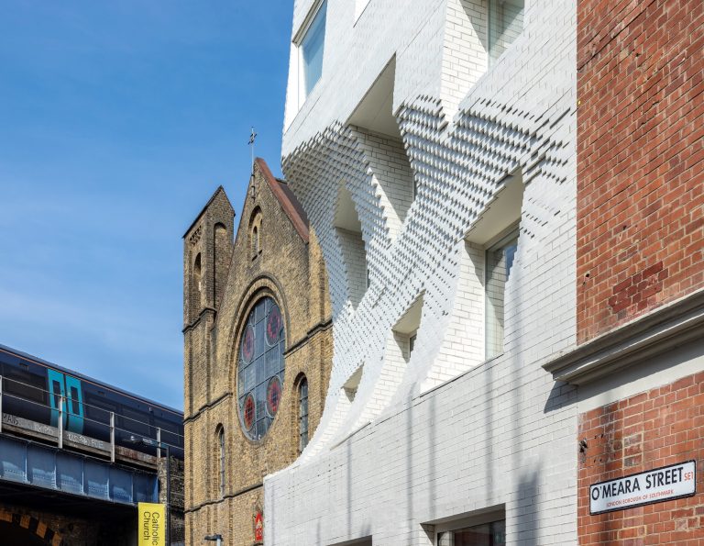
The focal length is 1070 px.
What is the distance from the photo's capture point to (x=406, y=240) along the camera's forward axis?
13.6 metres

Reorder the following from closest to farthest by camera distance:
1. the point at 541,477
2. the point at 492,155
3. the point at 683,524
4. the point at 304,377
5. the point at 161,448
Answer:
the point at 683,524, the point at 541,477, the point at 492,155, the point at 304,377, the point at 161,448

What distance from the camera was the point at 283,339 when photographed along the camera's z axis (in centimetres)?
2961

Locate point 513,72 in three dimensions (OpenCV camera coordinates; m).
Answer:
(1.57, -1.94, 10.42)

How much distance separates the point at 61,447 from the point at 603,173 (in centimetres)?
3286

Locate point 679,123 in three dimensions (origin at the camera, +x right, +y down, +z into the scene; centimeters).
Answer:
(238, -108, 779)

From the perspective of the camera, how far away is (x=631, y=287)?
800 cm

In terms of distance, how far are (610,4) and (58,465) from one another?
109ft

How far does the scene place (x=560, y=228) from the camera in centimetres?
921

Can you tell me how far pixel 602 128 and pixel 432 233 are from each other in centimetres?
417

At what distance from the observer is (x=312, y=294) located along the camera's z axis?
2661 cm

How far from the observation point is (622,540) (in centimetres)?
780

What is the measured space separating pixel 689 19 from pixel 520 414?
11.8 ft

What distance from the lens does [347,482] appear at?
1320 cm

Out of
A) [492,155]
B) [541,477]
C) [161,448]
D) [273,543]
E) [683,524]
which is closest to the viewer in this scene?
[683,524]

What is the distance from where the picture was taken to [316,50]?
1750 centimetres

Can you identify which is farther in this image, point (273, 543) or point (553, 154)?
point (273, 543)

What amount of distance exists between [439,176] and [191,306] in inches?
1037

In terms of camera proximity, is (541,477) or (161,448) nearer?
(541,477)

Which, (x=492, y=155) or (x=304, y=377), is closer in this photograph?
(x=492, y=155)

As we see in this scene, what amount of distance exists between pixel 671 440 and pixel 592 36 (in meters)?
3.54

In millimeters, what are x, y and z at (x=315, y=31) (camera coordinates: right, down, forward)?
(-594, -3957, 17609)

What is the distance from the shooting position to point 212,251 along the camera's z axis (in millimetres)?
37656
